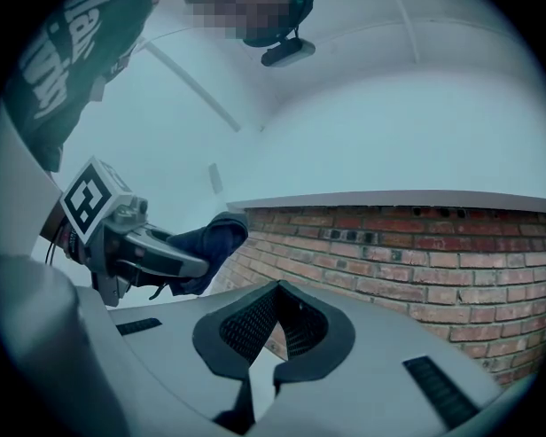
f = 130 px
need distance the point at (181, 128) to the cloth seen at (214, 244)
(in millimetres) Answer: 1149
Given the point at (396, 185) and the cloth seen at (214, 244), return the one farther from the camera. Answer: point at (396, 185)
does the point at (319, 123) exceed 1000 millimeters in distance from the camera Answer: No
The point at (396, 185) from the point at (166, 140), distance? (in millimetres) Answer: 1301
